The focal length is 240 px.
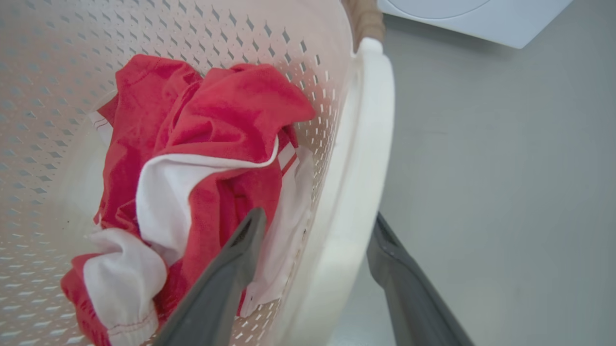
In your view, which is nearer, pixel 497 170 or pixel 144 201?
pixel 144 201

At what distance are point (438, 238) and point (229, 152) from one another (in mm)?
205

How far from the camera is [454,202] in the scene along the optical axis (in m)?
0.23

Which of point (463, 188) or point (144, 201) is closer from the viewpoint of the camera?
point (144, 201)

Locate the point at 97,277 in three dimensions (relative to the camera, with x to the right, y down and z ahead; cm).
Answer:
(-9.0, 4.5, 10.0)

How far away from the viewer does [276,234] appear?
0.15m

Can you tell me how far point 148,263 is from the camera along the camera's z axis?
0.11 metres

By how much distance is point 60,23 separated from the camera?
0.17 meters

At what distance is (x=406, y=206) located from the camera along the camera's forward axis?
22.7 centimetres

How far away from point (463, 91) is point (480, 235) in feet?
0.47

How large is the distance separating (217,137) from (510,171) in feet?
0.87

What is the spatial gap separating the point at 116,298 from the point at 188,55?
16.6 cm

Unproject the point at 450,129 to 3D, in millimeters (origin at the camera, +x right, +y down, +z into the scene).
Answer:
(143, -43, 239)

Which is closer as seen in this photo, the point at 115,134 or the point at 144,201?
the point at 144,201

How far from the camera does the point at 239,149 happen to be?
0.371 ft

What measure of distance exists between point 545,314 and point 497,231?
8.2cm

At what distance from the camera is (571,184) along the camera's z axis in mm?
222

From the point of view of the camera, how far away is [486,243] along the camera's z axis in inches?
8.56

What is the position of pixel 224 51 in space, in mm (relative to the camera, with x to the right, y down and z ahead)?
(-58, -84, 165)

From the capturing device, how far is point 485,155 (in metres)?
0.23

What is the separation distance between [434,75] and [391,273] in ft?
0.80
